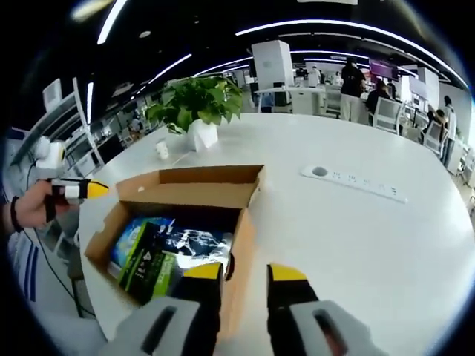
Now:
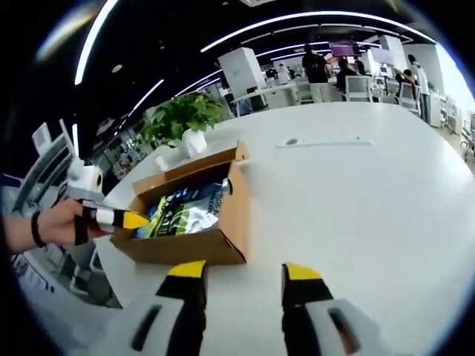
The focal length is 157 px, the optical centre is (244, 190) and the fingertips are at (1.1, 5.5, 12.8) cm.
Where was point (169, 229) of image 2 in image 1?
[148, 275]
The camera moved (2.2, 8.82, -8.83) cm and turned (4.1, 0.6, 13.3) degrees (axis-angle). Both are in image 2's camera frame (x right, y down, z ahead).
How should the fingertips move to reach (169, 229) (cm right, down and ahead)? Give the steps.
In image 1: (148, 275)
Lens distortion: too large to triangulate
Depth ≈ 22.1 cm
Right of the camera ≈ -11.8 cm
Down from the camera ≈ 6.1 cm
From the fingertips = (right, down, depth) - fingertips = (-11.8, 6.1, 22.1) - (1.1, 5.5, 12.8) = (-12.9, 0.6, 9.3) cm
Between the fingers? no
